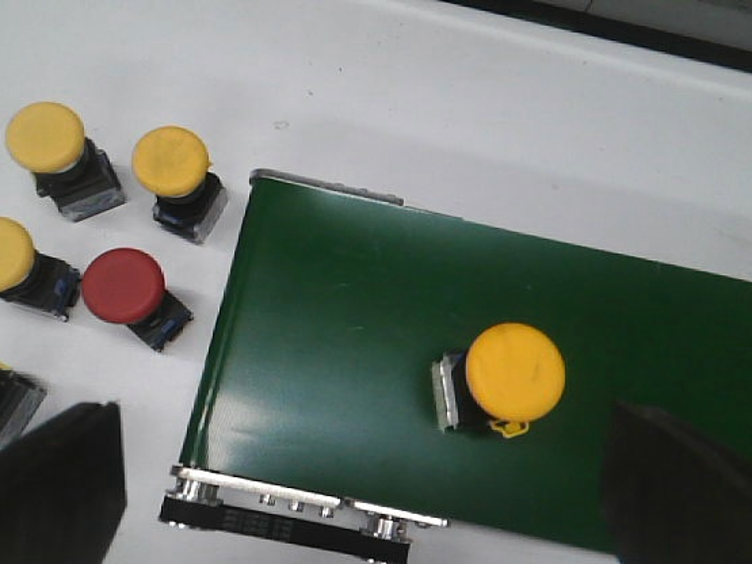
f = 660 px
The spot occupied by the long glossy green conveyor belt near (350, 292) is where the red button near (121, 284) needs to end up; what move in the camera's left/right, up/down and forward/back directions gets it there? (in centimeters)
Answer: Right by 10.9 centimeters, down by 0.4 centimeters, forward by 1.6 centimeters.
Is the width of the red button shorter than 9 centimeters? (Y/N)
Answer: Y.
